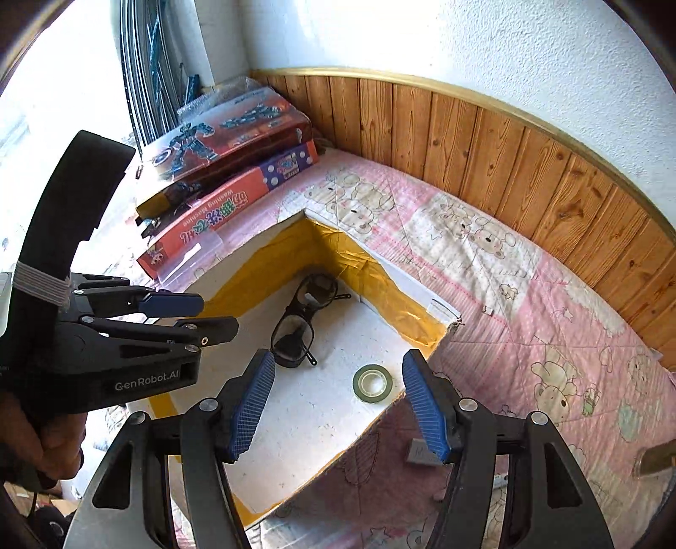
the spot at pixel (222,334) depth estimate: 0.159 m
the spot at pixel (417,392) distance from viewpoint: 0.096 m
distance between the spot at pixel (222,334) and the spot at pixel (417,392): 0.126 m
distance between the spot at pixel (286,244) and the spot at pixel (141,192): 0.435 m
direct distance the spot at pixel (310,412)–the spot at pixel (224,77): 0.920 m
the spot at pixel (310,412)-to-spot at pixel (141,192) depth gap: 0.160 m
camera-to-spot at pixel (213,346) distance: 0.334 m
